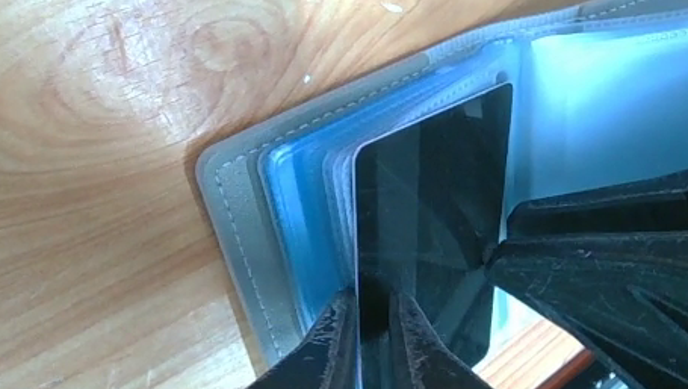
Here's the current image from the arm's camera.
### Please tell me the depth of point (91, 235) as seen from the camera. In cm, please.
12.1 cm.

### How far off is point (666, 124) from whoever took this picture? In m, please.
0.156 m.

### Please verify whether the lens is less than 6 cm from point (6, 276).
No.

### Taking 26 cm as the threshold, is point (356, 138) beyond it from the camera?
No.

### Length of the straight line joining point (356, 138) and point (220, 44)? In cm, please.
3.1 cm.

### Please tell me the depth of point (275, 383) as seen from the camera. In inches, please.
3.6 in.

